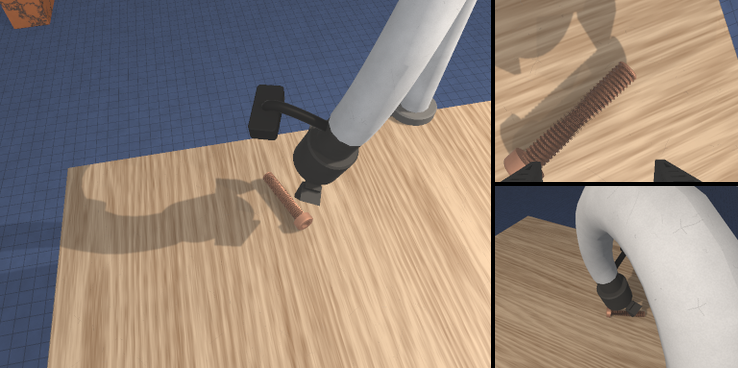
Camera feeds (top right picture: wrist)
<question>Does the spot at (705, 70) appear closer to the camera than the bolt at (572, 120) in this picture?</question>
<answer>no</answer>
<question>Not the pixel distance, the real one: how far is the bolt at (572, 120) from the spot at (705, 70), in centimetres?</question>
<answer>13.2 centimetres</answer>
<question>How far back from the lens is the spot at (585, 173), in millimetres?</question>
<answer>226 millimetres</answer>
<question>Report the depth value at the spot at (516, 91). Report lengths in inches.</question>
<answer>8.3 inches</answer>
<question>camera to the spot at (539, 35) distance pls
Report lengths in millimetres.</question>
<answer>213 millimetres</answer>
